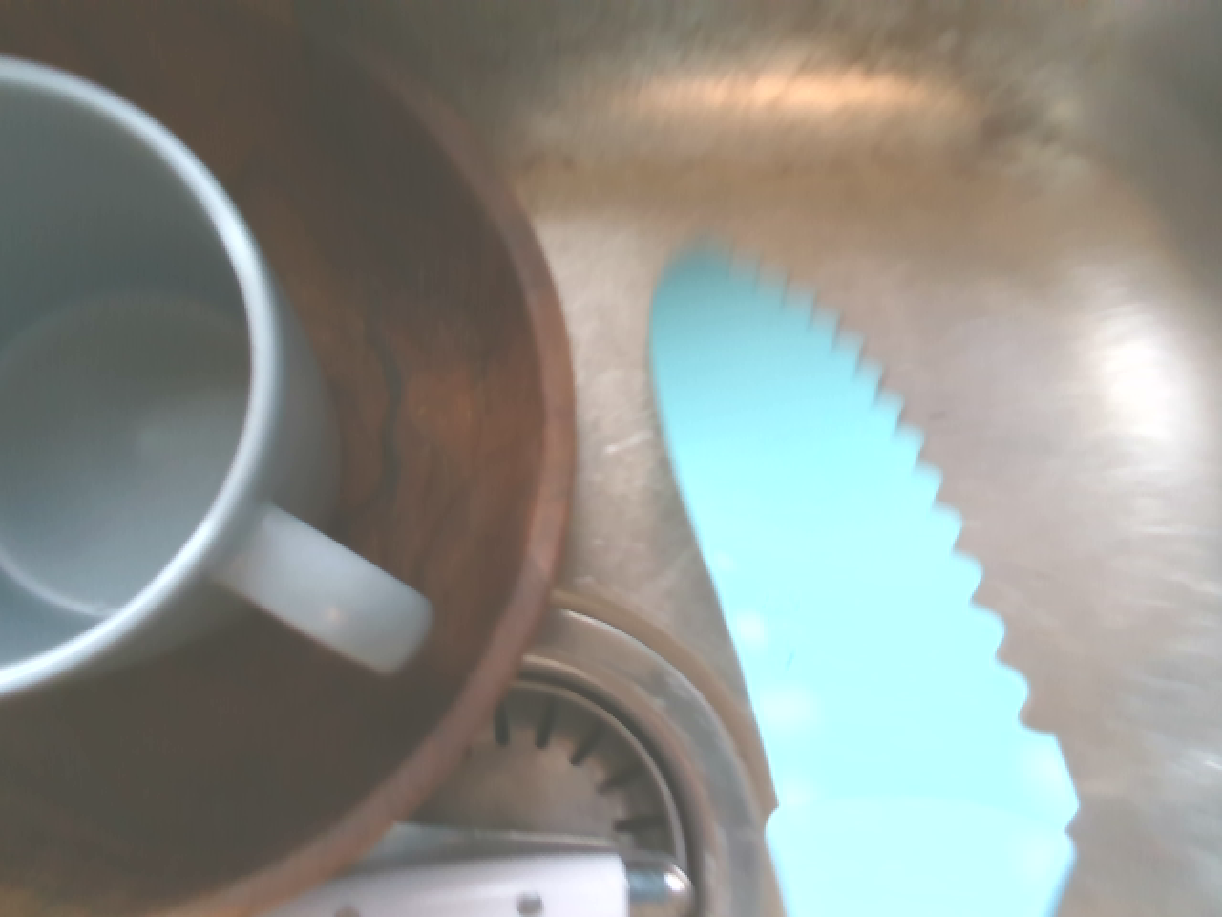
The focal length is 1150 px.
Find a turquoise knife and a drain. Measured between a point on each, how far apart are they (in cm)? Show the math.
Turquoise knife: at (860, 633), depth ≈ 25.3 cm
Drain: at (592, 763), depth ≈ 25.0 cm
Difference in the image plane ≈ 6.4 cm
Depth difference = 25.3 − 25.0 = 0.3 cm
Straight-line distance = √(difference in the image plane² + depth difference²) = √(6.4² + 0.3²) = 6.4 cm
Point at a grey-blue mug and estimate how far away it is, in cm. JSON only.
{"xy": [113, 419], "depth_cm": 23.5}
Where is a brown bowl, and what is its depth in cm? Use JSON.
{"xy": [449, 365], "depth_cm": 23.5}
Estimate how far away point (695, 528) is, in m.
0.257
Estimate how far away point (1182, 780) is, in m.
0.250
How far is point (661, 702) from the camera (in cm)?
24.9
